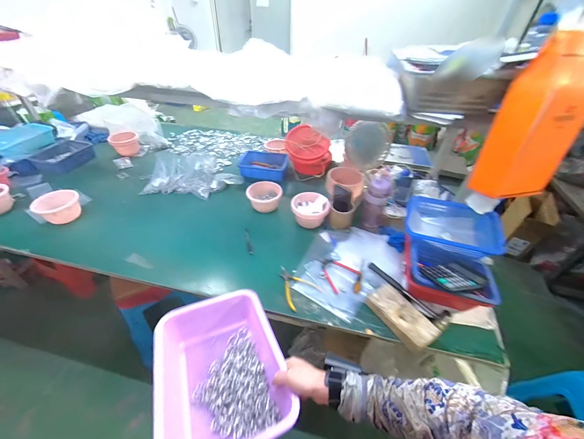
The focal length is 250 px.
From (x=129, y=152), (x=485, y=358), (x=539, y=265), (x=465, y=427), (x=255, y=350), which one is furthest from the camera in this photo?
(x=539, y=265)

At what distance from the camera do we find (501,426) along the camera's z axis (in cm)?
28.1

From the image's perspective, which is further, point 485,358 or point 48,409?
point 48,409

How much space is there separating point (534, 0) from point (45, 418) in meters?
2.291

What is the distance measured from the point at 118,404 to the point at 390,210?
1542 millimetres

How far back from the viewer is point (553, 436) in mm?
234

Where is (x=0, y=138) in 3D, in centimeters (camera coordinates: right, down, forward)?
(-148.5, -41.2, 126.8)

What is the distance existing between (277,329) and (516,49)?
145.0cm

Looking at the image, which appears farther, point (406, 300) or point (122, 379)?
point (122, 379)

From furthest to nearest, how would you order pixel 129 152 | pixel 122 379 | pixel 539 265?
1. pixel 539 265
2. pixel 129 152
3. pixel 122 379

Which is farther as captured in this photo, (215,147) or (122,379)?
(215,147)

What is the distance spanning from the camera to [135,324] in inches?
44.17

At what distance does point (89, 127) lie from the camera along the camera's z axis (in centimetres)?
161.9

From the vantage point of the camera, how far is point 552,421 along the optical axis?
24.7cm

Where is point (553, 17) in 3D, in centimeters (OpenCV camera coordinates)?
(56.3, -43.4, 53.7)

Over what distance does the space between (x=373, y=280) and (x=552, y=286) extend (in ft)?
6.580

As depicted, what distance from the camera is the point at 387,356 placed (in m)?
0.885

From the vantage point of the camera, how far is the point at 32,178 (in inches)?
49.02

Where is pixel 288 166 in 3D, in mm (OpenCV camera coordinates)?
(-18, -293, 1372)

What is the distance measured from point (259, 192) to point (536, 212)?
236.0 cm

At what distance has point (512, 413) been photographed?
0.925 feet

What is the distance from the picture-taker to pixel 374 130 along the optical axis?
1.089m

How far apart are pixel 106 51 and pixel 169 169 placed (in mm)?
658
